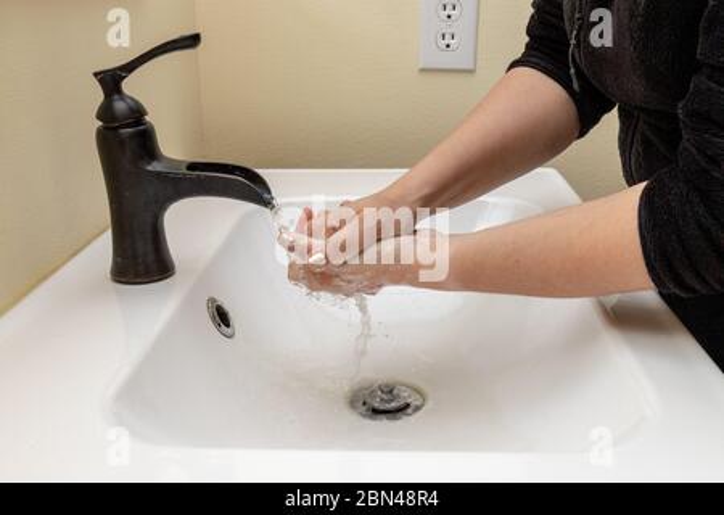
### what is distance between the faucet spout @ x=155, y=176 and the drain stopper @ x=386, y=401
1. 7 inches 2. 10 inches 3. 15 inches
2

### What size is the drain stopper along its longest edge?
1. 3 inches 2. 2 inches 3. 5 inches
2

